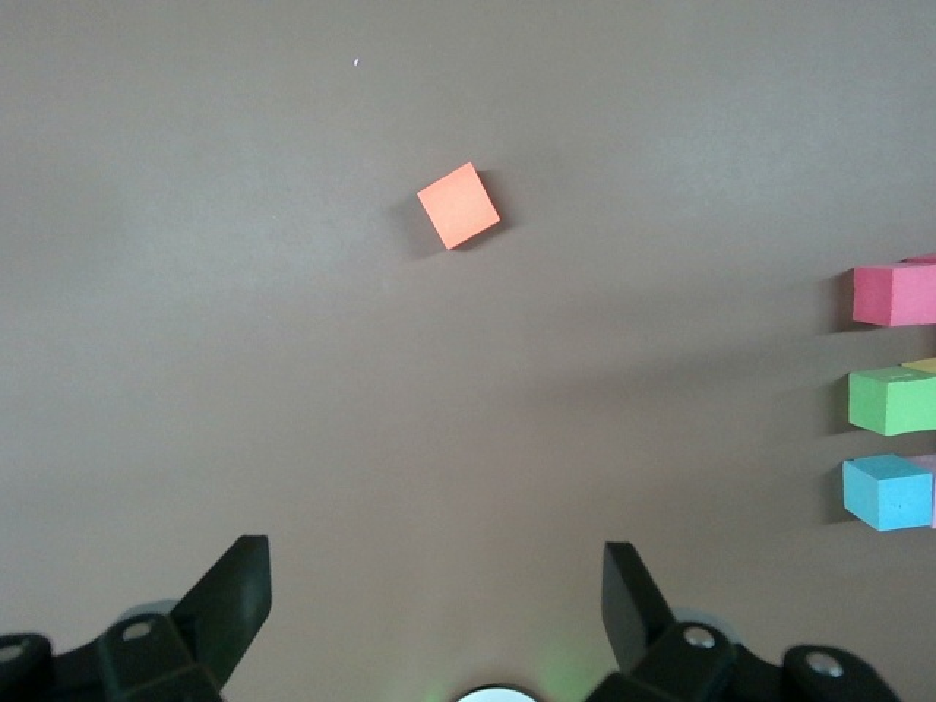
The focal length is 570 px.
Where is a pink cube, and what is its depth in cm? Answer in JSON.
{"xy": [895, 296], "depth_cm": 56.4}
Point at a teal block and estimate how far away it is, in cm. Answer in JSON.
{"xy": [888, 490], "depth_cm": 60.9}
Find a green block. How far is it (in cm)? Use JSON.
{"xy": [892, 401], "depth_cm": 59.0}
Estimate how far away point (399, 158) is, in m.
0.595
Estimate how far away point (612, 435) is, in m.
0.651
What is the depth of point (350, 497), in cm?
66.1
